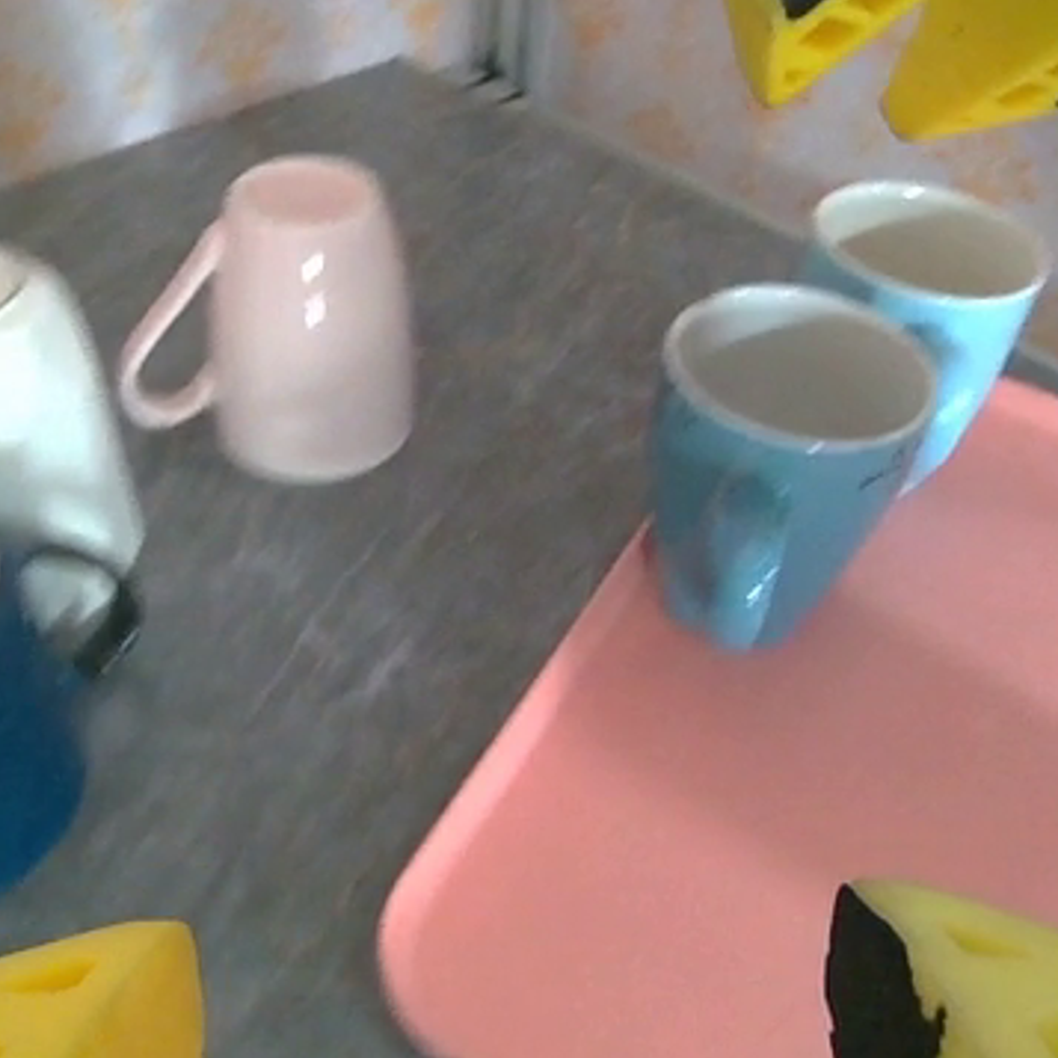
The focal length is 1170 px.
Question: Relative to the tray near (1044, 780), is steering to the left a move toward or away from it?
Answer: Away from

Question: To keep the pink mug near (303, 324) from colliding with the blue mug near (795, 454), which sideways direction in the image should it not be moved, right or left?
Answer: Right

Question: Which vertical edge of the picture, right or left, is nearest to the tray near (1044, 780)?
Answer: Right

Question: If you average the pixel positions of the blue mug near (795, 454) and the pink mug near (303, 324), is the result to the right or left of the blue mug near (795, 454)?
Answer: Left

